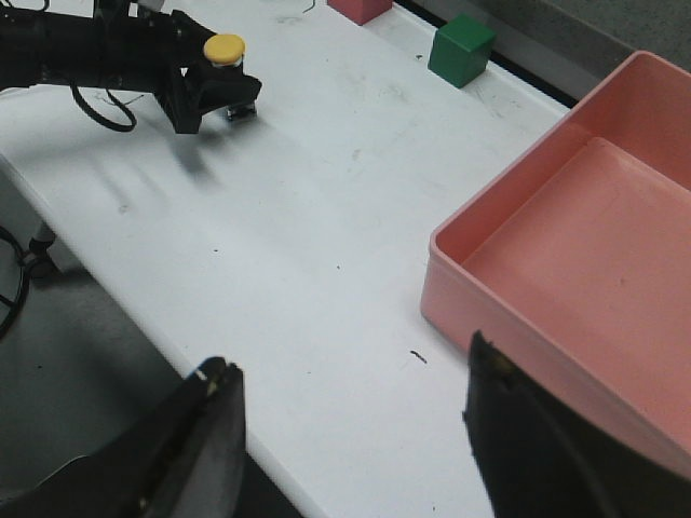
left or right from the gripper to the pink bin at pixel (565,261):
Right
forward gap from the jaw tips along the approach axis to the pink bin:
34.1 cm
